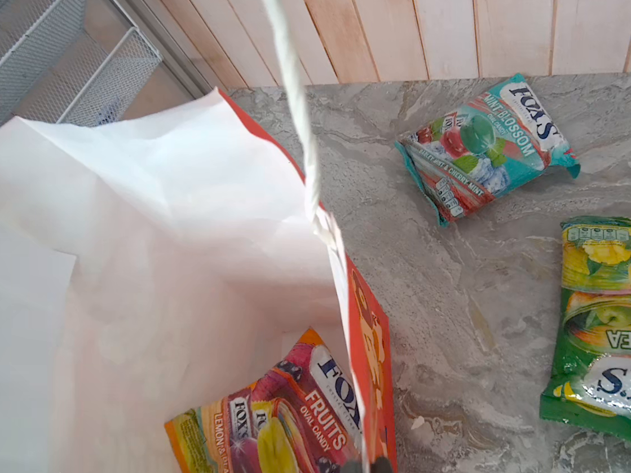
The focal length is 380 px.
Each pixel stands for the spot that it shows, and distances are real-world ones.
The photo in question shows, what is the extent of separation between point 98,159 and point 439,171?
0.29 meters

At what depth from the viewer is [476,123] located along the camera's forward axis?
0.37m

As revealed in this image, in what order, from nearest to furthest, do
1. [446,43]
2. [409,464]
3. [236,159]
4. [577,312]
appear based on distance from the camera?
1. [236,159]
2. [577,312]
3. [409,464]
4. [446,43]

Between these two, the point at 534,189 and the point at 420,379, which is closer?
the point at 420,379

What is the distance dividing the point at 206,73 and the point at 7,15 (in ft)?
0.83

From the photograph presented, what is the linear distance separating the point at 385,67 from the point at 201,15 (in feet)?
0.93

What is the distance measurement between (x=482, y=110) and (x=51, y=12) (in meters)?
0.46

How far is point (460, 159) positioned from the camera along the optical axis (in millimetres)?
360

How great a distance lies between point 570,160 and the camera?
1.048 ft

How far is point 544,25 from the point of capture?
36.5 cm

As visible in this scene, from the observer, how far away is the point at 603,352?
0.23 m

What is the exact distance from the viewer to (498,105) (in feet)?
1.22

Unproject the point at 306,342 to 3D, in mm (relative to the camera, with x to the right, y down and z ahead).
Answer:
(-7, 85, 318)

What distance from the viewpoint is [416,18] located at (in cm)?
43.0

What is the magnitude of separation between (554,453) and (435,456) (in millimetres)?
88

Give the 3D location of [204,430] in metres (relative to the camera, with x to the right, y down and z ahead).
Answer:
(-0.076, 0.128, 0.268)

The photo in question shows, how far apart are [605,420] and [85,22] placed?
732 mm

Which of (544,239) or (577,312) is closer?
(577,312)

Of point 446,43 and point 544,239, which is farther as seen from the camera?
point 446,43

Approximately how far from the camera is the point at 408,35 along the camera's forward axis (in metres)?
0.45

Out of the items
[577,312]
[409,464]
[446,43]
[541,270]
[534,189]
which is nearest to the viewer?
[577,312]

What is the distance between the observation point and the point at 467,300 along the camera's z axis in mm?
326

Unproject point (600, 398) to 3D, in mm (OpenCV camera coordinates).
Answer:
(190, 101, 223)
